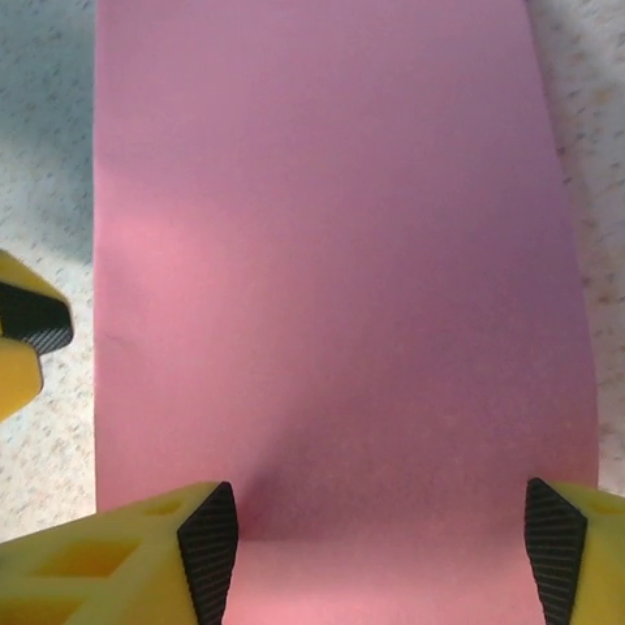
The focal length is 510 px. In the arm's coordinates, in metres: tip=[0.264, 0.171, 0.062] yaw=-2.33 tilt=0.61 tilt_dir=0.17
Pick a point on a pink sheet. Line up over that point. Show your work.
Pink sheet: at (341, 324)
Spot straight below the gripper: (460, 439)
Gap right in the image: about -0.032 m
Gap up in the image: about 0.028 m
Image right, in the arm's axes = (cos(yaw), sin(yaw)) = (cos(-2.33), sin(-2.33)) = (-0.688, -0.725)
Image up, in the arm's axes = (-sin(yaw), cos(yaw)) = (0.725, -0.688)
Move = gap right * image right + gap up * image up = -0.032 * (-0.688, -0.725) + 0.028 * (0.725, -0.688) = (0.042, 0.004) m
Goal = tip + move = (0.264, 0.171) + (0.042, 0.004) = (0.306, 0.175) m
Distance to move = sqrt(0.042^2 + 0.004^2) = 0.042 m
Already lined up (within 0.02 m)? 0.042 >= 0.02, so no
